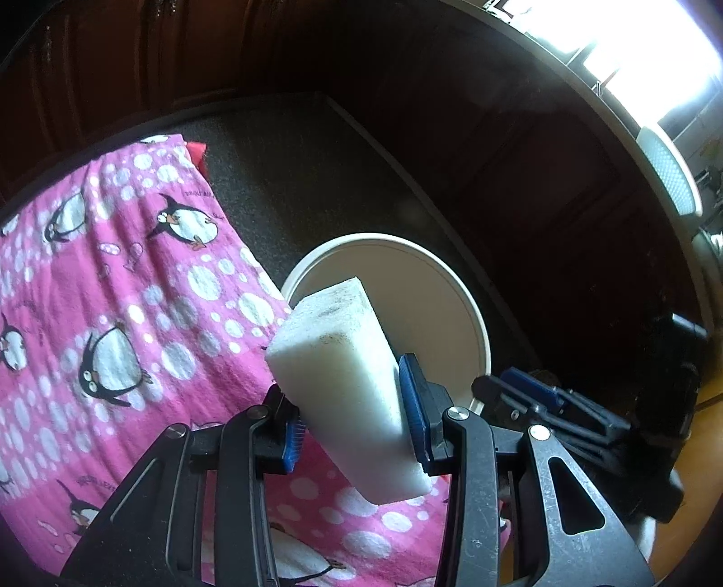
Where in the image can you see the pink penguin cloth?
(113,294)

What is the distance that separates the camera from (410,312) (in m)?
0.441

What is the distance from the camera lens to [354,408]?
3.07 inches

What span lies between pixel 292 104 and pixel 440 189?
33.07 inches

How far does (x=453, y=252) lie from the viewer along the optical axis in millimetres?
1056

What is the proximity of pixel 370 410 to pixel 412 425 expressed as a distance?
1.6 centimetres

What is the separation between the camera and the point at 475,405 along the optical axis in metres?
0.292

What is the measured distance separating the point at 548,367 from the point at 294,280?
1109mm

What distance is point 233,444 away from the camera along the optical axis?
0.203 feet

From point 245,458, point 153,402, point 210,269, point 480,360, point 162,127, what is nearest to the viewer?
point 245,458

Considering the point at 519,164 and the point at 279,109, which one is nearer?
the point at 519,164

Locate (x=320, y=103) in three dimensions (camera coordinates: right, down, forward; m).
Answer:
(-0.195, -1.008, 1.194)

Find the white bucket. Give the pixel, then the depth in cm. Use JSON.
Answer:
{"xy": [478, 325], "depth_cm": 35.2}

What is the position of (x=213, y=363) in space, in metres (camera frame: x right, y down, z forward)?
(-0.080, 0.037, 0.137)

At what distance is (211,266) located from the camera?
160 millimetres

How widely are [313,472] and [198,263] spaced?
141 mm

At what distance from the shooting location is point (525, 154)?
669 millimetres

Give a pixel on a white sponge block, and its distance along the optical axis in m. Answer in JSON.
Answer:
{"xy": [343, 375], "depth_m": 0.074}

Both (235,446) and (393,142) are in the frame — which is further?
(393,142)

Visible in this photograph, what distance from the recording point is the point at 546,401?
16.8cm
